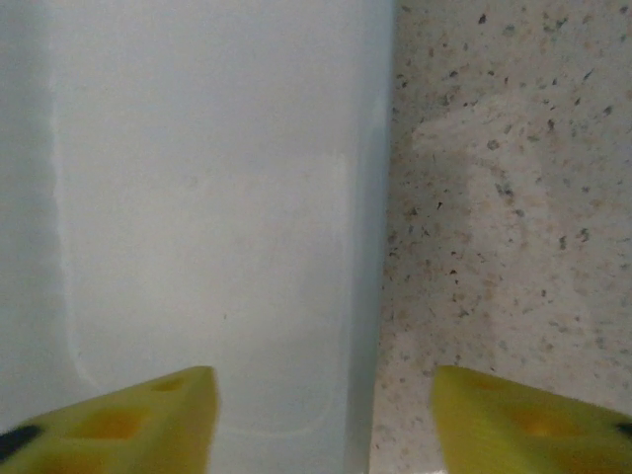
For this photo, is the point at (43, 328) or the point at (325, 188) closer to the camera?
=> Going with the point at (325, 188).
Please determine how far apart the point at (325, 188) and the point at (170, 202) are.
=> About 6.6 centimeters, straight-line.
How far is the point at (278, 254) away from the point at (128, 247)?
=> It comes to 6.8 centimeters.
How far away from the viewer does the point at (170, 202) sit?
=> Roughly 15.9 centimeters.
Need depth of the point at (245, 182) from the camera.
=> Roughly 15.1 centimeters from the viewpoint.
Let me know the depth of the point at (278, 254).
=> Maybe 15.2 centimeters.
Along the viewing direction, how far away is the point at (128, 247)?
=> I'd estimate 16.6 centimeters.
